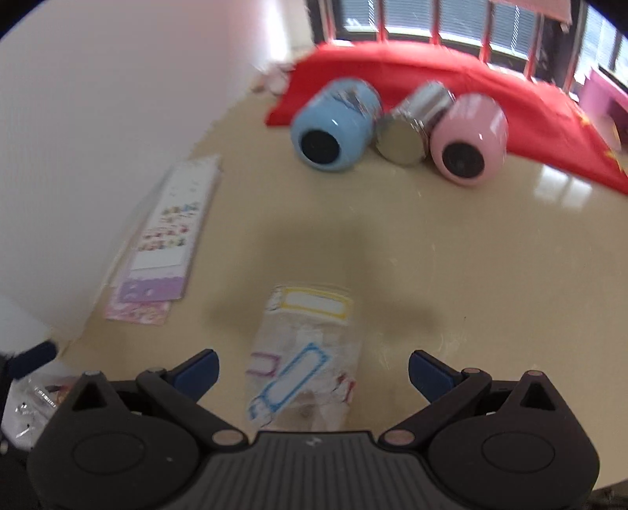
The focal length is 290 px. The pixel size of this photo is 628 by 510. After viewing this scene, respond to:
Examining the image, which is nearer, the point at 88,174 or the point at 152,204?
the point at 88,174

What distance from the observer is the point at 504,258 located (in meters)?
0.231

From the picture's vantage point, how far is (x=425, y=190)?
283 millimetres

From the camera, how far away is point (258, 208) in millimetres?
300

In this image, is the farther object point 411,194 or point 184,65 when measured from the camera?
point 184,65

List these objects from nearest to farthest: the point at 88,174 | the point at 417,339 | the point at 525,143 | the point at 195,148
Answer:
the point at 417,339 < the point at 88,174 < the point at 525,143 < the point at 195,148

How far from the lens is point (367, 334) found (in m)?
0.217

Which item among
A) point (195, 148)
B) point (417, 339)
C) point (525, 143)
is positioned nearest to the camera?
point (417, 339)

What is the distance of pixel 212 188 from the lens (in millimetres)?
330

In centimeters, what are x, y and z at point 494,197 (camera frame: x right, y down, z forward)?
(19.7, -9.5, 26.8)

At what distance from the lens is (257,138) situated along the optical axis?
377 millimetres

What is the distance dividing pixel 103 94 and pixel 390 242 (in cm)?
35.9

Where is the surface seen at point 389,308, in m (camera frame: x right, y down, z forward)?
(0.058, 0.019, 0.224)

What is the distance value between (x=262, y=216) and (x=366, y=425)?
0.220 meters

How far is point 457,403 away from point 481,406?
0.018 metres

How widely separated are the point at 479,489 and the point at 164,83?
0.476m

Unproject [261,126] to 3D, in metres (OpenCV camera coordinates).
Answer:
(-0.082, -0.241, 0.395)

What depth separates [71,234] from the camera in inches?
8.98

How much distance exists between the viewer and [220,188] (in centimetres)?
32.8

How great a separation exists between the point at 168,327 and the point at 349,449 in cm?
23.8

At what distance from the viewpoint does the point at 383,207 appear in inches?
10.91

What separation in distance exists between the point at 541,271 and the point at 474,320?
0.325 ft

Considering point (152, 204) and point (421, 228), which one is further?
point (152, 204)
